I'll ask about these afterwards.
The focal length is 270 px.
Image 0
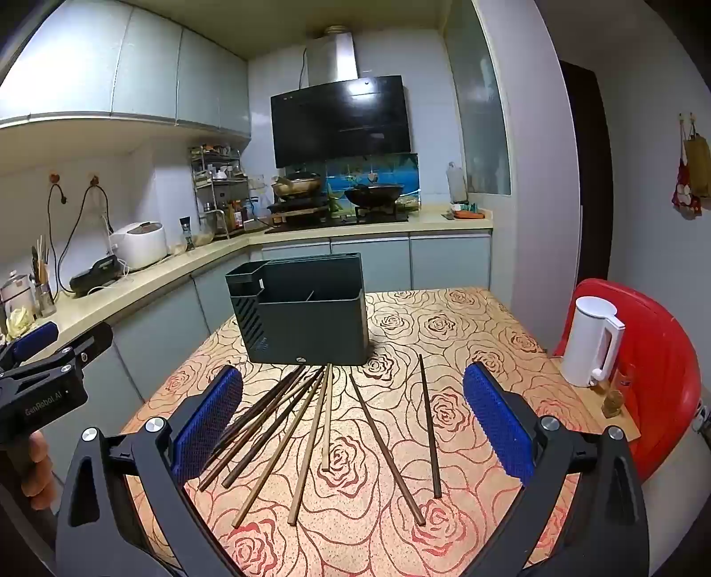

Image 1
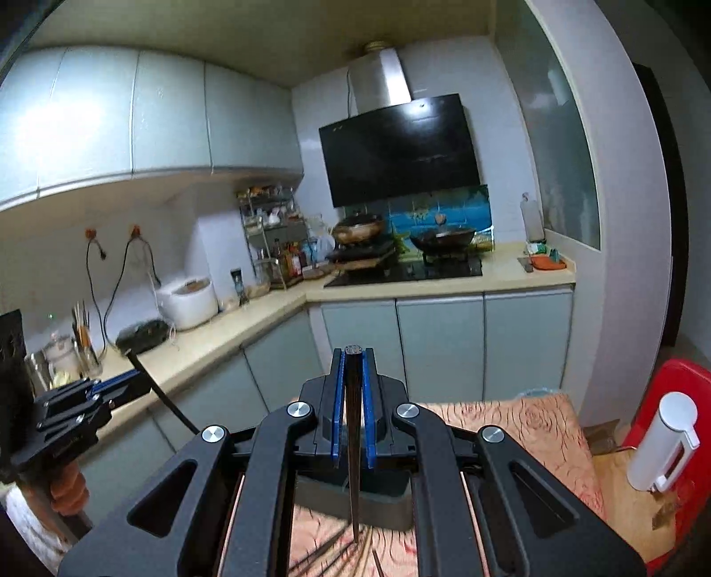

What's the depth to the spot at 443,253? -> Roughly 1.209m from the viewpoint.
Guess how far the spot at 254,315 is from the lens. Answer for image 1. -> 1.098m or so.
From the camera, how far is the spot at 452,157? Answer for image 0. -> The spot at 452,157 sits about 1.514m away.
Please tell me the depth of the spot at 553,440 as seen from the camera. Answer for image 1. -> 0.336m, roughly.
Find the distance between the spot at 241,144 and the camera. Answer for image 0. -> Somewhere near 1.643m.
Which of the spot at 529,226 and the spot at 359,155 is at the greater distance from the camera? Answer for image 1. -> The spot at 359,155, I'd say.
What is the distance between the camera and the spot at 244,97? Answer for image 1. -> Its depth is about 1.191m.
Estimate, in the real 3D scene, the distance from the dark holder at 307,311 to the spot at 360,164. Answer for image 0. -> Best guess: 1.497m.
